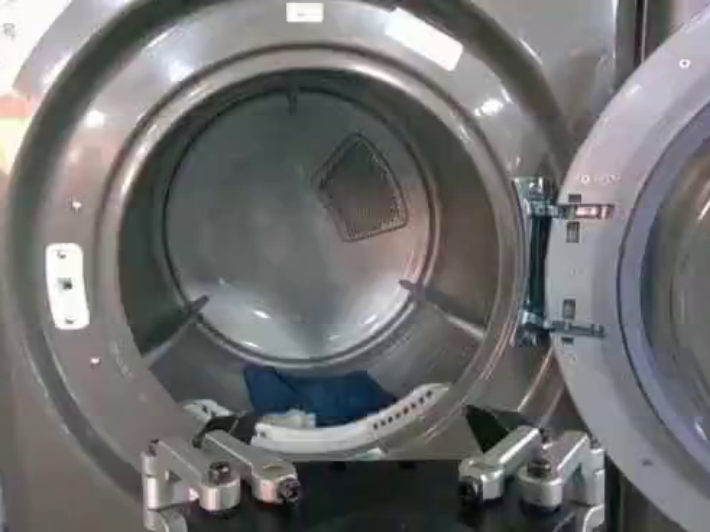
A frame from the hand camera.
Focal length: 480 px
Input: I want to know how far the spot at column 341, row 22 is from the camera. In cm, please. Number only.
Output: 18.6
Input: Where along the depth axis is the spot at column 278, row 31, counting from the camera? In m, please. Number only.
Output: 0.185
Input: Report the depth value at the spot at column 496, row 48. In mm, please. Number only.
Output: 188
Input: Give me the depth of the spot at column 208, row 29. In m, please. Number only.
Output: 0.183
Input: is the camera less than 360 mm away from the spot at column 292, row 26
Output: yes
